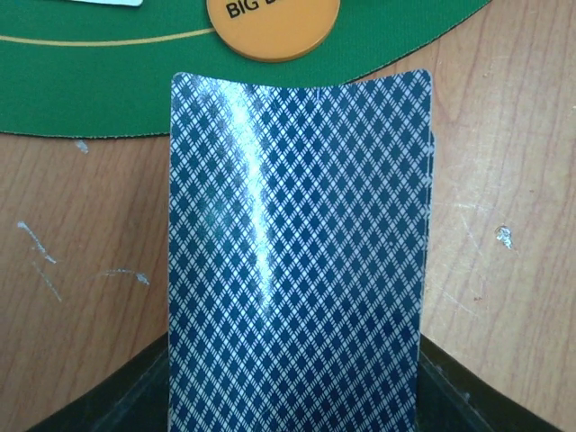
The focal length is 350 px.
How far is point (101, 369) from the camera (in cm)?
12.0
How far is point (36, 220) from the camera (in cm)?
12.6
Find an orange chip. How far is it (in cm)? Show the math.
Location: (273, 26)
Edge pixels: (215, 31), (330, 31)
Span in the image = 330 - 215 = 115 px
Actual span ≈ 4.1 cm
Distance from the camera = focal length * actual span / span in the image = 350 * 4.1 / 115 = 12.5 cm
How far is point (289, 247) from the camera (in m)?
0.075
